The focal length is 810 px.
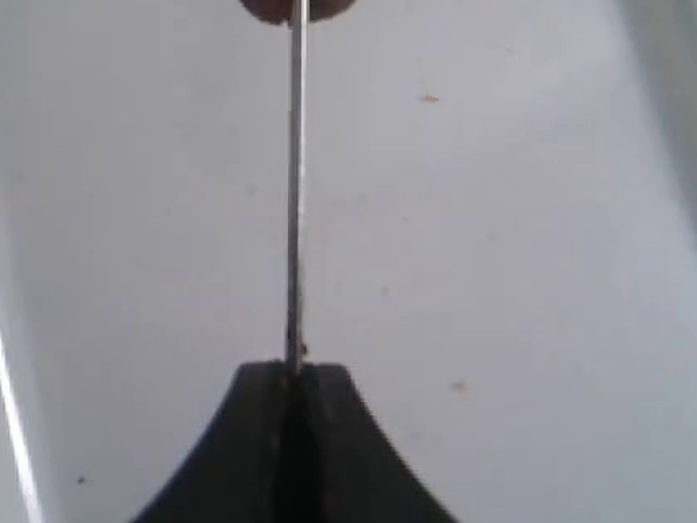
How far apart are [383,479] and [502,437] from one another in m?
0.106

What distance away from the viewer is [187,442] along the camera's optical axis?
0.555 ft

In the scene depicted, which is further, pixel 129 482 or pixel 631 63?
pixel 631 63

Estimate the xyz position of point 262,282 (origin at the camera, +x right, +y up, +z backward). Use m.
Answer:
(-0.019, -0.005, -0.178)

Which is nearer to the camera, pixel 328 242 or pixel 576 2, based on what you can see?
pixel 328 242

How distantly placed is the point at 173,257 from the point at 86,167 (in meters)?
0.027

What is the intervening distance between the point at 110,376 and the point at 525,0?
0.134 meters

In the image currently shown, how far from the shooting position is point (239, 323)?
175mm

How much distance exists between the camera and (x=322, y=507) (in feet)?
0.271

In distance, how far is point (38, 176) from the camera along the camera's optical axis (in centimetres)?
16.9

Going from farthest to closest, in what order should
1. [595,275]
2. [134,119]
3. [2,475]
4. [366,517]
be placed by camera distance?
[595,275] > [134,119] > [2,475] > [366,517]

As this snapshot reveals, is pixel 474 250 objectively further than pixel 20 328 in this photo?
Yes

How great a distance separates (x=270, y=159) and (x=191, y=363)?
48 mm

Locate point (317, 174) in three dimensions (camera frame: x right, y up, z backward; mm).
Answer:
(-7, 20, -184)

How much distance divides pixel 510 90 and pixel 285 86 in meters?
0.056

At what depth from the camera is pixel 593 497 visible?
19.0 cm

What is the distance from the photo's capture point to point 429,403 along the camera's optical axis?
184 millimetres

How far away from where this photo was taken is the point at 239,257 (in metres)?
0.177

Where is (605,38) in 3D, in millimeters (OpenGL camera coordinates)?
(64, 56, -208)

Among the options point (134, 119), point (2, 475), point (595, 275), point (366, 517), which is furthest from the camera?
point (595, 275)

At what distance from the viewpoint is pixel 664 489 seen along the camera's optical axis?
0.195 m

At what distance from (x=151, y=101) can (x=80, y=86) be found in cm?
1.6

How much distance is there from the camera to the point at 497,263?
0.631 ft
